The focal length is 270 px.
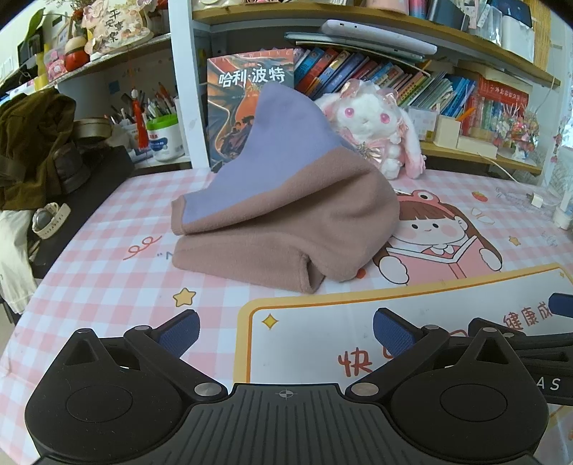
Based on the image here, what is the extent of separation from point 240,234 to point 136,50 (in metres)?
0.57

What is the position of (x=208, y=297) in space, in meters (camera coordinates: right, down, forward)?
(-0.081, 0.053, 0.265)

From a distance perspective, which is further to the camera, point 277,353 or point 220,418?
point 277,353

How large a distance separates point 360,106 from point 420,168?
0.16 meters

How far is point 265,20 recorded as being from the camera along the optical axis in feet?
1.37

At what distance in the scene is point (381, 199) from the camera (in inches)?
11.75

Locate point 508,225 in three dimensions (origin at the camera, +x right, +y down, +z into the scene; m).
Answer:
(0.388, -0.036, 0.350)

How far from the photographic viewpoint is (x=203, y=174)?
49.7 cm

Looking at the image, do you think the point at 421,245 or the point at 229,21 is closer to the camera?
the point at 421,245

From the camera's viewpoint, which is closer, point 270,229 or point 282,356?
point 282,356

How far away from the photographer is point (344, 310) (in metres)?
0.25

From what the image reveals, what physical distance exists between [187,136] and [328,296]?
1.380ft

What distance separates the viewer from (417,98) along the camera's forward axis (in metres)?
0.49

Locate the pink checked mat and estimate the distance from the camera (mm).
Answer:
[107,258], 315 mm

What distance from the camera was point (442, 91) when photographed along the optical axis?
0.47m

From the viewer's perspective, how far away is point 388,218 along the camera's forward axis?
30.6cm

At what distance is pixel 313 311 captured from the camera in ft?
0.82

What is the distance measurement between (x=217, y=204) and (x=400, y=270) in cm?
23.2
